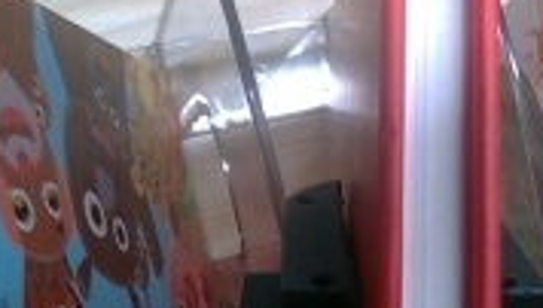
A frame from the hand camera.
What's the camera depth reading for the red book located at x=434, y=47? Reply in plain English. The camera is 75 millimeters from the red book located at x=434, y=47.
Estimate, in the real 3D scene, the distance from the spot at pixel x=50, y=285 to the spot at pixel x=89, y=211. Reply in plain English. ~33 millimeters
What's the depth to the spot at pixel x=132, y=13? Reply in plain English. I'd say 301 millimeters.
